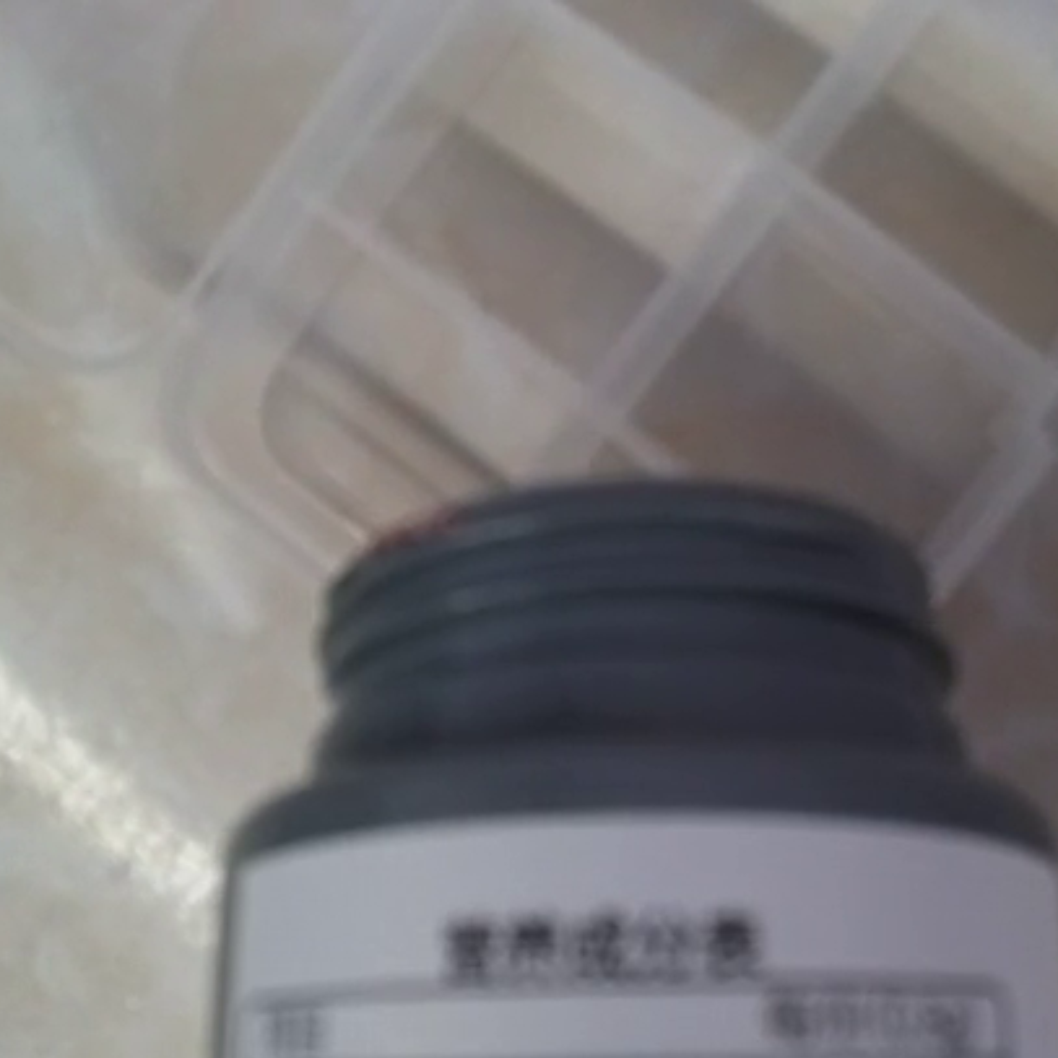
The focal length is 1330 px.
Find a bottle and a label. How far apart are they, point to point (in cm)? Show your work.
Bottle: pixel (643, 934), depth ~ 5.6 cm
Label: pixel (643, 1028), depth ~ 5.5 cm
Offset across the image ~ 0.4 cm
Depth offset = 5.6 - 5.5 = 0.1 cm
Distance = sqrt(offset across the image**2 + depth offset**2) = sqrt(0.4**2 + 0.1**2) = 0.4 cm
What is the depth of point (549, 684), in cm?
6.7
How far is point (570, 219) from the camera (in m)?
0.123
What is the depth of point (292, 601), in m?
0.132
